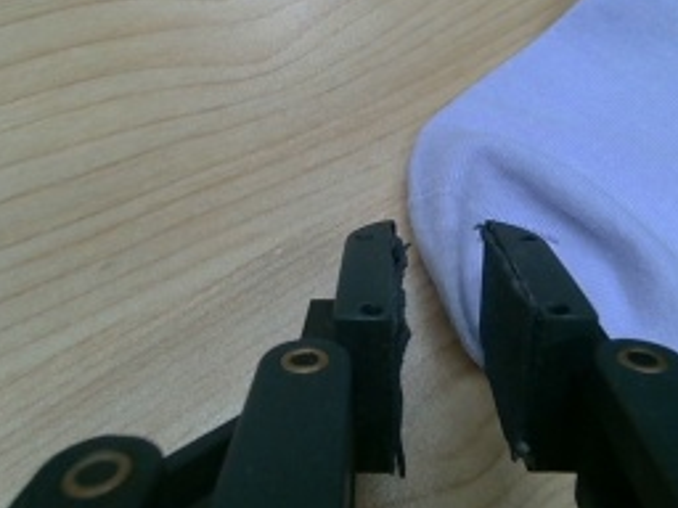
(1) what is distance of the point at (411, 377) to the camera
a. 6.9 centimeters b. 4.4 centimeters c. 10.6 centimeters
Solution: c. 10.6 centimeters
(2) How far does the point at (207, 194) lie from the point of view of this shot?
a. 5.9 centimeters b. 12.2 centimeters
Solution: b. 12.2 centimeters
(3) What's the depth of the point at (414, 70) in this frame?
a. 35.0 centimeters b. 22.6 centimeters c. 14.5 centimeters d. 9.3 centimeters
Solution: c. 14.5 centimeters
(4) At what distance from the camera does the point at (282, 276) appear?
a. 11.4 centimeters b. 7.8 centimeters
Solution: a. 11.4 centimeters
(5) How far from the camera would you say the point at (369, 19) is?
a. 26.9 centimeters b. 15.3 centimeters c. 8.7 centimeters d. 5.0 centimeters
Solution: b. 15.3 centimeters
